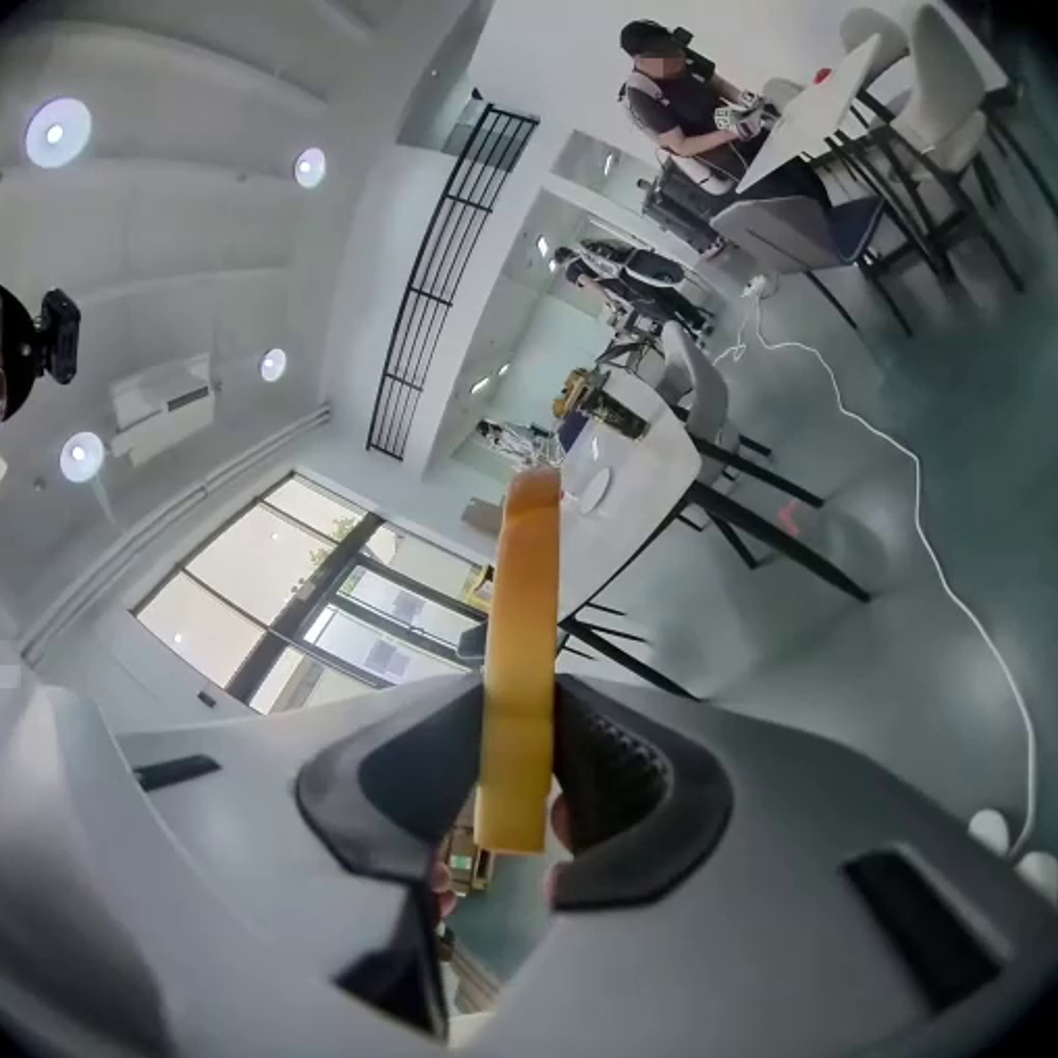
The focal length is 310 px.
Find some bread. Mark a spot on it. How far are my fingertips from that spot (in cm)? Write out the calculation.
Where the fingertips would meet: pixel (497, 673), depth ≈ 10.7 cm
Bread: pixel (520, 622), depth ≈ 10.0 cm
Ahead = object depth - fingertip depth = 10.0 - 10.7 = -0.7 cm
Right of the fingertips ≈ 0.8 cm
Down from the fingertips ≈ -2.1 cm
Straight-line distance = √(ahead² + right² + down²) = √((-0.7)² + 0.8² + (-2.1)²) = 2.4 cm
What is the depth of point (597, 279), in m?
2.14
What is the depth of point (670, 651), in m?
1.29
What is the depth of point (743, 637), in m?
0.96
